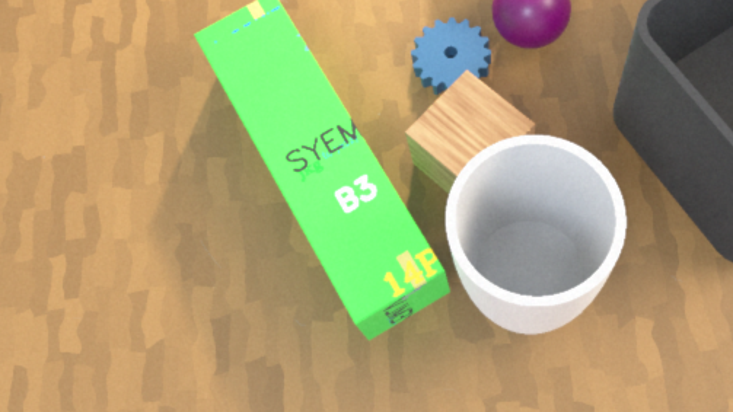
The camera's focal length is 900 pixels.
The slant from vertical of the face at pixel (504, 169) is 1 deg.
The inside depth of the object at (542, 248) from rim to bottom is 9.5 cm.
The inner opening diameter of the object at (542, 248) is 6.5 cm.
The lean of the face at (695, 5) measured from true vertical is 0 deg.
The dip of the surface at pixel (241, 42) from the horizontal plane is 0 deg.
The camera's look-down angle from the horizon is 70 deg.
